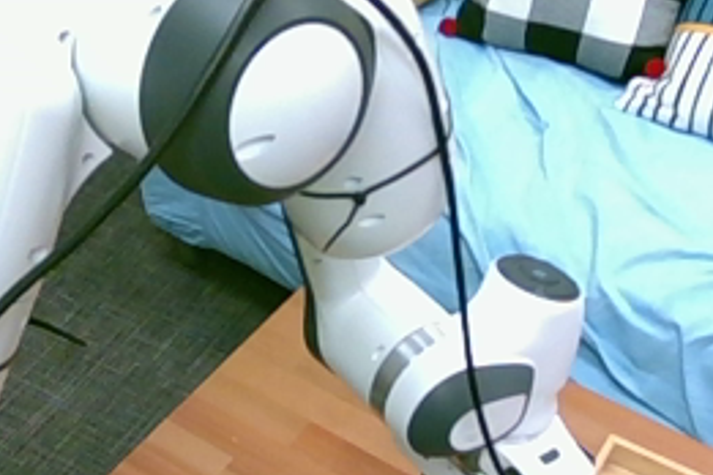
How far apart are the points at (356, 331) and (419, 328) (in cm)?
5.0
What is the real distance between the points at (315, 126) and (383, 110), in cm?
12.0
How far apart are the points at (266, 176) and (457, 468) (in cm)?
55.7
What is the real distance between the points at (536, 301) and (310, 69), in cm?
40.9
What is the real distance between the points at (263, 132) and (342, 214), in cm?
18.1
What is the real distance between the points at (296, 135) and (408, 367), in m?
0.371
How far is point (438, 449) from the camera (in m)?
0.803
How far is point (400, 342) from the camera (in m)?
0.807
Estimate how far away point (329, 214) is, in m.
0.622
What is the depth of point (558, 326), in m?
0.817
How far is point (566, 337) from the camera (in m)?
0.828
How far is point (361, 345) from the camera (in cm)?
82.5
